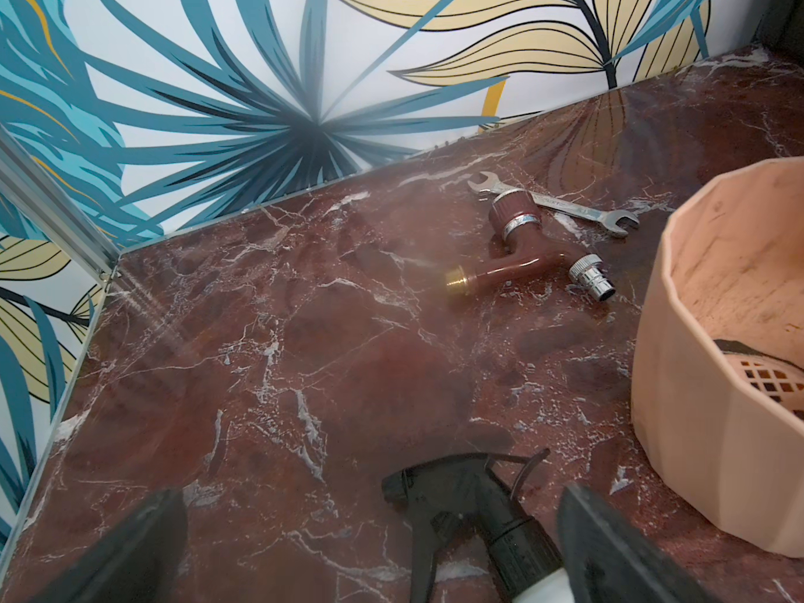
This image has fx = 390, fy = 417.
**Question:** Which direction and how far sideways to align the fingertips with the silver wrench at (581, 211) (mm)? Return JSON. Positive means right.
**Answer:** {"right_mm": 183}

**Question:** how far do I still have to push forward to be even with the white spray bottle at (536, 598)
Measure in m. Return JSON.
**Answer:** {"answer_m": 0.028}

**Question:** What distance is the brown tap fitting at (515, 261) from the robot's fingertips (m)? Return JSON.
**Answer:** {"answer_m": 0.241}

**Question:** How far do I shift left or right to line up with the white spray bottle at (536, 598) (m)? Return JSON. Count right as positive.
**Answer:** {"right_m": 0.071}

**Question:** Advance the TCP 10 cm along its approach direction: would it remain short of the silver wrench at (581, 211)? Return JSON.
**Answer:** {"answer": true}

